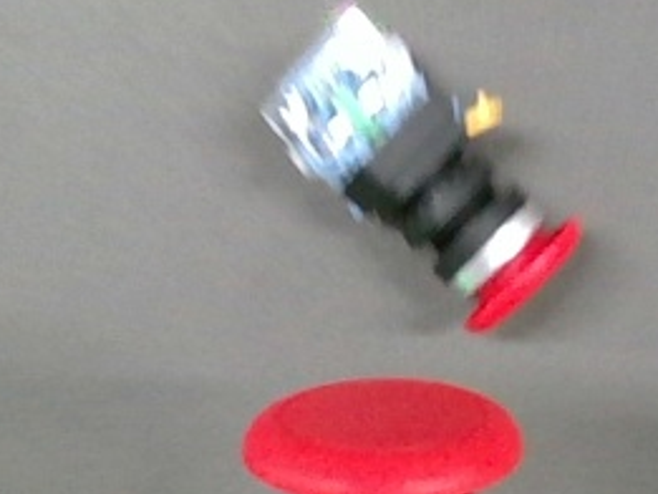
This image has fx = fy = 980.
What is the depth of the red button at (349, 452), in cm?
14.2
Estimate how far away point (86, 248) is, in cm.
26.4
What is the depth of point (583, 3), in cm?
24.8
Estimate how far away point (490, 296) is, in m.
0.237
